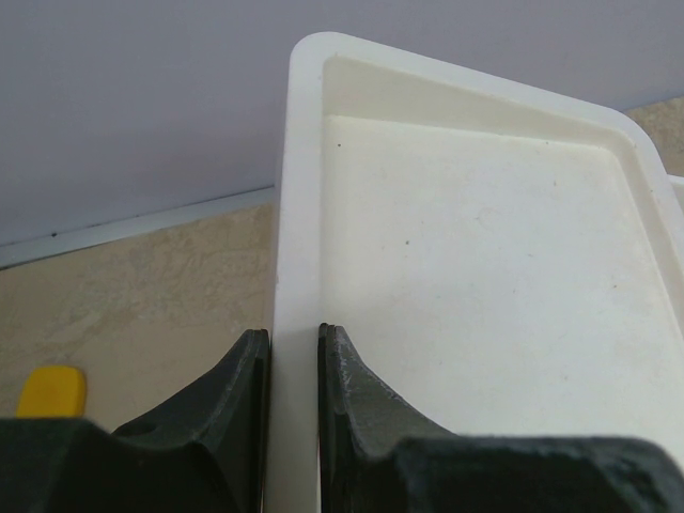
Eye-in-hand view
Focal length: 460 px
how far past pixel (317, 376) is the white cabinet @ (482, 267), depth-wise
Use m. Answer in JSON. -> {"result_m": 0.073}
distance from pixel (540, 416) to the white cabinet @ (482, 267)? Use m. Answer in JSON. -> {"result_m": 0.063}
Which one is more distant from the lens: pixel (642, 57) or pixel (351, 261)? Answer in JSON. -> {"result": "pixel (642, 57)"}
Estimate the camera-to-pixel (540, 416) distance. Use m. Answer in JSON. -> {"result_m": 0.180}
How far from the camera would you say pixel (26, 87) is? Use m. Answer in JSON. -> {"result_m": 0.309}
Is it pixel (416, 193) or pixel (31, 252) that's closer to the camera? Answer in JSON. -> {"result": "pixel (416, 193)"}
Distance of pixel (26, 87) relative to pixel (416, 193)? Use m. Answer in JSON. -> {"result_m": 0.288}
